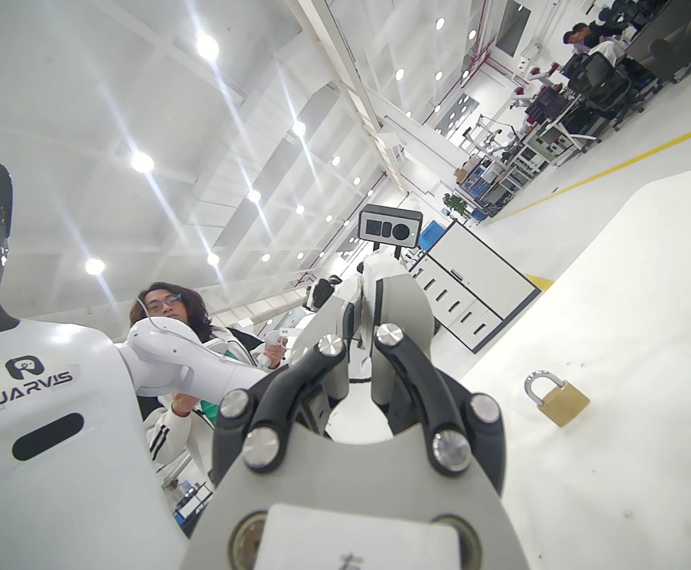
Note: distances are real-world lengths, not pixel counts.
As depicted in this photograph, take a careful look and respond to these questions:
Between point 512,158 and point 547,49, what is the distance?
2562 mm

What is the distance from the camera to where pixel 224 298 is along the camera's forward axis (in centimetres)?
551.3

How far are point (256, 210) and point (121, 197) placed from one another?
6.889 feet

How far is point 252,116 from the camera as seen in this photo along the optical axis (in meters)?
3.345

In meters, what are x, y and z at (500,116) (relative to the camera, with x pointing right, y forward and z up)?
(3.456, 5.741, 3.594)

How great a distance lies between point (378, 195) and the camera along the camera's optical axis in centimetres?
672.3

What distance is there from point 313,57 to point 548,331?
435.7 cm

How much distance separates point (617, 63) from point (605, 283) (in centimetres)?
459.1

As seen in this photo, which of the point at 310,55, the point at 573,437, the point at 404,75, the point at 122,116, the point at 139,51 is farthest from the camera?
the point at 404,75

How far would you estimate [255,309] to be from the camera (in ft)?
20.762

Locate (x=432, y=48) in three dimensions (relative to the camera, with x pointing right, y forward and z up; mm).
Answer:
(1611, 4830, 4420)

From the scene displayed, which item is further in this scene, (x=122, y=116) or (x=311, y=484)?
(x=122, y=116)

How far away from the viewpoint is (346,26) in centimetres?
326.9

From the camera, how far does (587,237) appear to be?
6.430ft

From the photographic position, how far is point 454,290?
2.386 metres

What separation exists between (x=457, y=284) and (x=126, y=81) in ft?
11.833

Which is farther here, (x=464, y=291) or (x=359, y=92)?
(x=359, y=92)

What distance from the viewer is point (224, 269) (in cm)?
499.7

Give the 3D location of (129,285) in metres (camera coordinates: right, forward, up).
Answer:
(-3.267, 3.613, -0.183)

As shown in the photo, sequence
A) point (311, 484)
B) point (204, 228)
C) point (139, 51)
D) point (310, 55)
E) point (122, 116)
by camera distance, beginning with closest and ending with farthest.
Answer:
point (311, 484)
point (139, 51)
point (122, 116)
point (310, 55)
point (204, 228)

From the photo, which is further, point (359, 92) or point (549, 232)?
point (359, 92)

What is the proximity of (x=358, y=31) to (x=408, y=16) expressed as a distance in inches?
46.38

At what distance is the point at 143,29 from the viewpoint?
1.959m
